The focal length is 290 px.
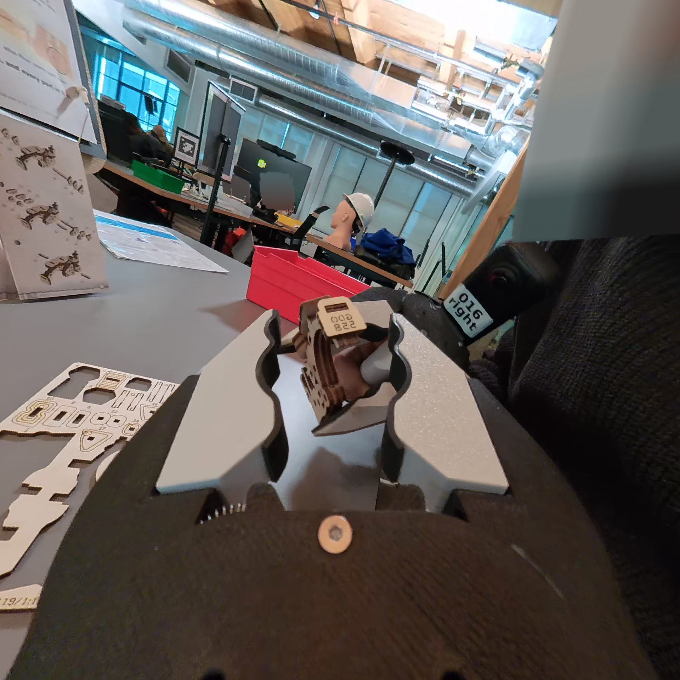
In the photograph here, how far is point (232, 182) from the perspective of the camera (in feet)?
11.583

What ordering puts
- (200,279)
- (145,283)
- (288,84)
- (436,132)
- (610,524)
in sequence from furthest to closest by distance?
1. (288,84)
2. (436,132)
3. (200,279)
4. (145,283)
5. (610,524)

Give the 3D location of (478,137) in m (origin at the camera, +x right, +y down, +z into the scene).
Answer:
(1.854, -2.711, 3.814)

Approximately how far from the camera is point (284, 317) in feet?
1.784

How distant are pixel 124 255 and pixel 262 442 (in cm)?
57.4

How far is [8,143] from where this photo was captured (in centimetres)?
26.0

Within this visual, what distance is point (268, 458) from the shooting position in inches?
2.70

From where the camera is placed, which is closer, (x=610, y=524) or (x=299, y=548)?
(x=299, y=548)

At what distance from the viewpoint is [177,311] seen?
395mm

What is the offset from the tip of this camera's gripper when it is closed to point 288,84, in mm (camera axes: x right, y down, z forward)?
(-846, -4189, 4534)

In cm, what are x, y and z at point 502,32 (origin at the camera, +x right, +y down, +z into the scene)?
(114.2, -215.8, 200.1)

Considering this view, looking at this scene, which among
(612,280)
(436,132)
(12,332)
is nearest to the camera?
(612,280)

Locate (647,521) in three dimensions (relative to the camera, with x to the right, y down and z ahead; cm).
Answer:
(16.7, 9.8, 15.5)

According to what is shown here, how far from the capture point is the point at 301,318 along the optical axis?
13.1 centimetres

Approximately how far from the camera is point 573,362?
0.214m

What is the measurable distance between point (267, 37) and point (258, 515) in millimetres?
5788

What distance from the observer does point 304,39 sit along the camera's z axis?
4216 mm

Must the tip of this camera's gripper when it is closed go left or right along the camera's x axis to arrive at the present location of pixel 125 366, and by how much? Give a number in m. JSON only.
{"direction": "left", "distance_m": 0.194}

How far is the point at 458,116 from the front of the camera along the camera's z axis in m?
3.880

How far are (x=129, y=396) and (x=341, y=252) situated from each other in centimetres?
167.4

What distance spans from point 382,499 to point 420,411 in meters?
0.206

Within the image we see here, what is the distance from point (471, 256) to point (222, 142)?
228.1 cm

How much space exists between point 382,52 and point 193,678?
5.517 m

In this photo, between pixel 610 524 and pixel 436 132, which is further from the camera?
pixel 436 132

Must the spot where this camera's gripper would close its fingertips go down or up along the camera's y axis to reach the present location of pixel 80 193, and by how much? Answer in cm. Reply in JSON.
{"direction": "up", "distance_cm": 15.0}

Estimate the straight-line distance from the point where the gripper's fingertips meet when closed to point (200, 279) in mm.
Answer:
489

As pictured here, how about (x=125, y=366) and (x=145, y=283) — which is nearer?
(x=125, y=366)
